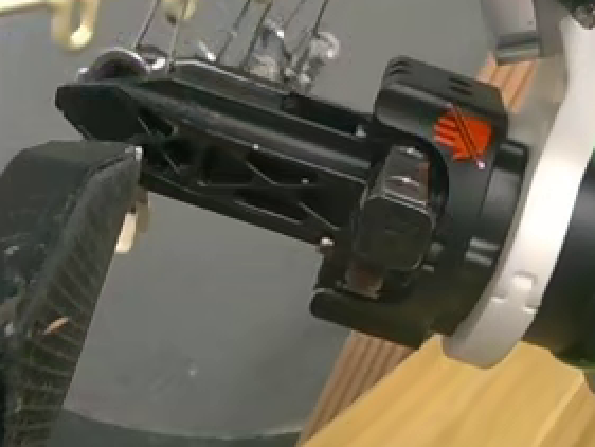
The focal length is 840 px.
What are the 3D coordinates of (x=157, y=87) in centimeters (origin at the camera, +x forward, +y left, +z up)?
(16.8, 2.8, 2.7)

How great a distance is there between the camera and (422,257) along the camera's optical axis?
0.160 meters

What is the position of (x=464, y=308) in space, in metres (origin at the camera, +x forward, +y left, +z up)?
(0.172, -0.035, -0.018)

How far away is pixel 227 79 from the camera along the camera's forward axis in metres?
0.176

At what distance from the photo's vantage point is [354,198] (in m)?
0.164

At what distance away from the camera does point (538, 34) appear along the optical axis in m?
0.155

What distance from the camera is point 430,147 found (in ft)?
0.543

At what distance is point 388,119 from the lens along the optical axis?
16.8 centimetres

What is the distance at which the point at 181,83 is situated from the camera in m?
0.168

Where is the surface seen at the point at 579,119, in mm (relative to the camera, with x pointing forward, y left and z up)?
(159, -55, 20)

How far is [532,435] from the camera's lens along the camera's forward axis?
469 millimetres

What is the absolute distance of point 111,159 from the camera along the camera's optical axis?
86 mm
